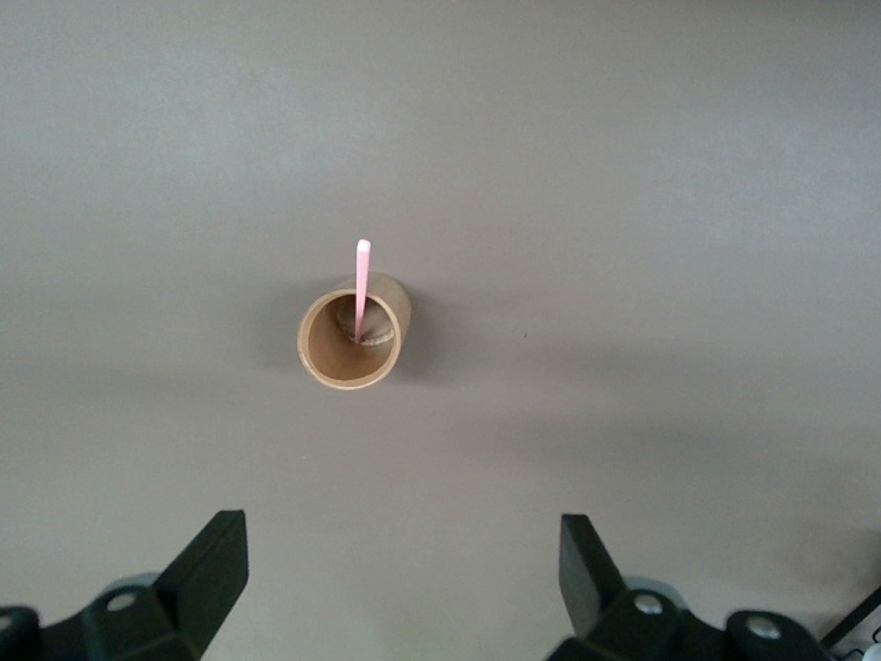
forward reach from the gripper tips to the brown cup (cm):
32.0
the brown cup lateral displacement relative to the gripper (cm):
7.9 to the left
